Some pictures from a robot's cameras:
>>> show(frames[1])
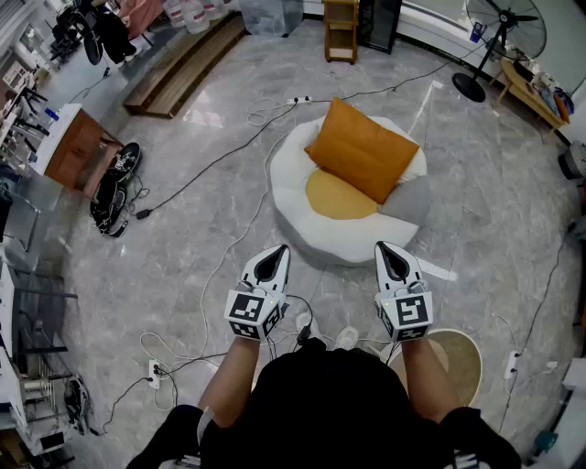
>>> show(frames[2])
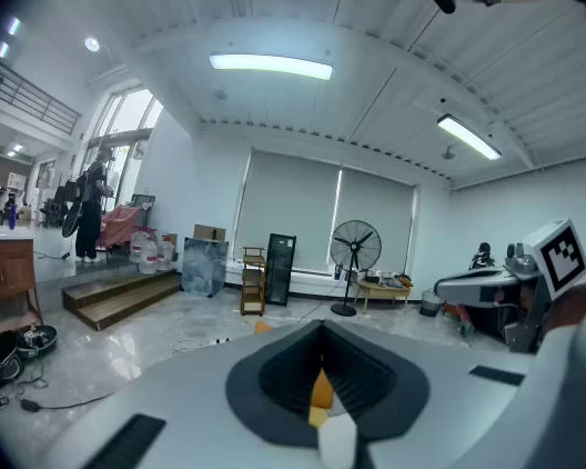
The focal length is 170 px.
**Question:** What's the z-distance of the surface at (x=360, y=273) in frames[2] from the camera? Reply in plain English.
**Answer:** From where the picture was taken, the surface at (x=360, y=273) in frames[2] is about 280 centimetres away.

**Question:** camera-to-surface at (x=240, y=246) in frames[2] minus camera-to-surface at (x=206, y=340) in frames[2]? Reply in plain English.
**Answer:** From the viewpoint, the surface at (x=240, y=246) in frames[2] is farther than the surface at (x=206, y=340) in frames[2] by approximately 173 centimetres.

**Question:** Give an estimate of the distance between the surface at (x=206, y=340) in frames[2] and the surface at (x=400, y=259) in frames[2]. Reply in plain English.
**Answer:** Measured in 3D, the distance from the surface at (x=206, y=340) in frames[2] to the surface at (x=400, y=259) in frames[2] is 350 centimetres.

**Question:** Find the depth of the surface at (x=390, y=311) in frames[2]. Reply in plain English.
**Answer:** The surface at (x=390, y=311) in frames[2] lies at roughly 241 centimetres from the camera.

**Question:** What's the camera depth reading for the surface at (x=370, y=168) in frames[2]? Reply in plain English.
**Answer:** The camera is separated from the surface at (x=370, y=168) in frames[2] by 294 centimetres.

